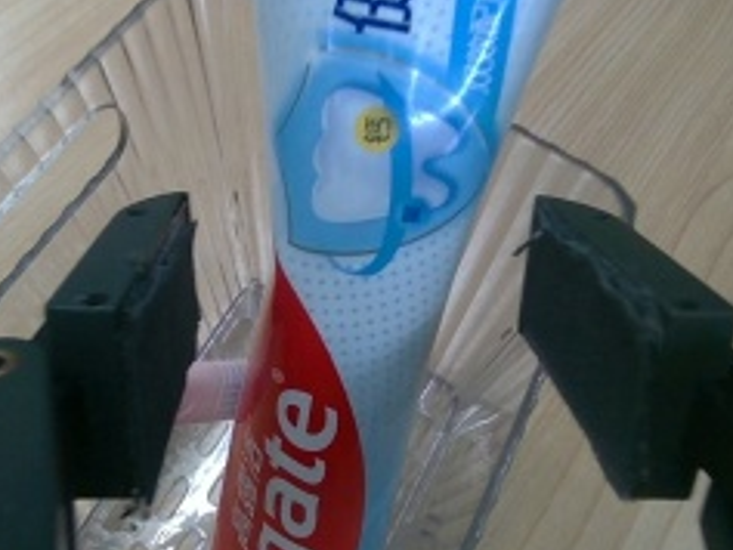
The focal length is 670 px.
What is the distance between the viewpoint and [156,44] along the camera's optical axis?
0.124 meters

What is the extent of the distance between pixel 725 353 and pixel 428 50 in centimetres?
4.8

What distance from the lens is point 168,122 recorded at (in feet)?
0.487

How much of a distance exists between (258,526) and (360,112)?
7.2 cm

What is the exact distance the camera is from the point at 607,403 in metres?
0.084

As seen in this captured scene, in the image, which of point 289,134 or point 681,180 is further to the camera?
point 681,180

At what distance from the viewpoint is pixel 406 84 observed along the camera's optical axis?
82 mm

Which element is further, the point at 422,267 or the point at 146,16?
the point at 146,16

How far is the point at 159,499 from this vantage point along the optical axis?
0.606 feet

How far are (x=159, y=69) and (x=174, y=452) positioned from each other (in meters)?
0.111

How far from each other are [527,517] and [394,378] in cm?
12.2

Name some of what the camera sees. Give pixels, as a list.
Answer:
- clear plastic holder (47,149)

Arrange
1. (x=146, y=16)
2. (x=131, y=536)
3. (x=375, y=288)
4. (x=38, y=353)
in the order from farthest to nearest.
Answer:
(x=131, y=536)
(x=146, y=16)
(x=375, y=288)
(x=38, y=353)

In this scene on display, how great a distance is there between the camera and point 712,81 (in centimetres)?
27.1

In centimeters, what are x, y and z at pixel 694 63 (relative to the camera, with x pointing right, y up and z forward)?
(13.1, 8.5, 27.5)

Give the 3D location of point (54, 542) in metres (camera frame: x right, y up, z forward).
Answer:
(-0.024, -0.021, 0.051)

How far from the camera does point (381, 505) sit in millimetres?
105

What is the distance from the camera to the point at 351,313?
3.64 inches
